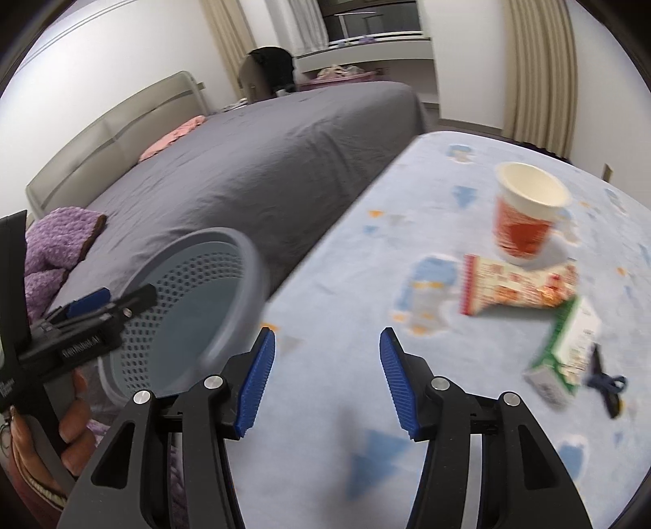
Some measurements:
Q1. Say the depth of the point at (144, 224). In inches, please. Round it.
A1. 16 inches.

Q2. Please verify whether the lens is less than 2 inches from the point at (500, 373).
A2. No.

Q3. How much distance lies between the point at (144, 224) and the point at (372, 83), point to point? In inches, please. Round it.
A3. 41 inches.

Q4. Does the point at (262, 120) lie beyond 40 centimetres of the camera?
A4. Yes.

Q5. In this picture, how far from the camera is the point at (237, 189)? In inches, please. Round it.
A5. 18 inches.

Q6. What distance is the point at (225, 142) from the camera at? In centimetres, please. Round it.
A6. 65 centimetres.

